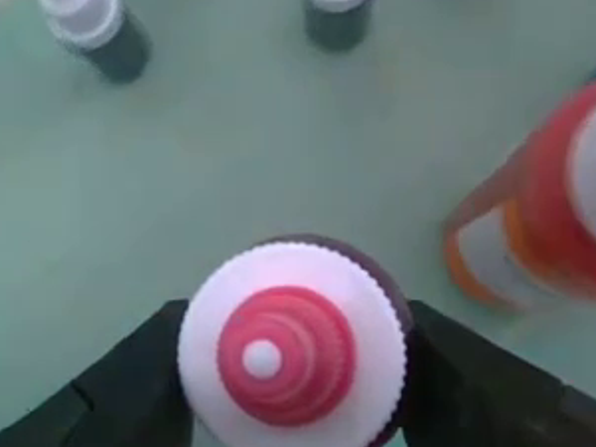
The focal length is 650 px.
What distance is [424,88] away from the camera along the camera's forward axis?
18.8 centimetres

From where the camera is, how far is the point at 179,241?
18.2cm

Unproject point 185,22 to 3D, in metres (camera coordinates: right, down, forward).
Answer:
(-0.034, -0.061, 0.194)

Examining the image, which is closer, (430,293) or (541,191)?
(541,191)

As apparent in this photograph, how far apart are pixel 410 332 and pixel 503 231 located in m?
0.045

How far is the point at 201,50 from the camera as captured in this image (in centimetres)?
19.3

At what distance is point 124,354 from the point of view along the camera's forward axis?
0.265 feet

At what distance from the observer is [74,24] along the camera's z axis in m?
0.157

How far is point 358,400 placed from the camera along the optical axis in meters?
0.079

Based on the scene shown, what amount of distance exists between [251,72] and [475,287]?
87mm

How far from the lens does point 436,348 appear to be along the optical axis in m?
0.085

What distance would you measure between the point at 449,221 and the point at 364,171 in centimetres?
2.7

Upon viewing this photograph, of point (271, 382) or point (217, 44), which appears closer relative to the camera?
point (271, 382)

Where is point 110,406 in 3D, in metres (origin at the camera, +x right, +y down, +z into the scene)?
(-0.020, 0.020, 0.068)

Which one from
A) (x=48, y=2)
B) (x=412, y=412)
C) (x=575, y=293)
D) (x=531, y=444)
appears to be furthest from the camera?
(x=48, y=2)

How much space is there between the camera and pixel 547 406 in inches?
2.77

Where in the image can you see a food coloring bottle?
(295,354)

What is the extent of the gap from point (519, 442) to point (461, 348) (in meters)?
0.019
